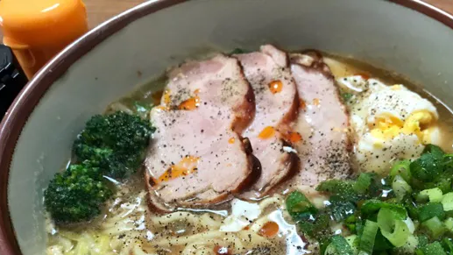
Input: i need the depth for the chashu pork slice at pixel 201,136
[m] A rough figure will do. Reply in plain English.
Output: The scene depth at the chashu pork slice at pixel 201,136 is 0.31 meters.
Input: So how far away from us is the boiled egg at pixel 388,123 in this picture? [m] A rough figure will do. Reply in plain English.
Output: Judging by eye, the boiled egg at pixel 388,123 is 0.31 meters from the camera.
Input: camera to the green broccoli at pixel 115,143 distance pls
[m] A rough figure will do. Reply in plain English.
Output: The green broccoli at pixel 115,143 is at a depth of 0.30 meters.
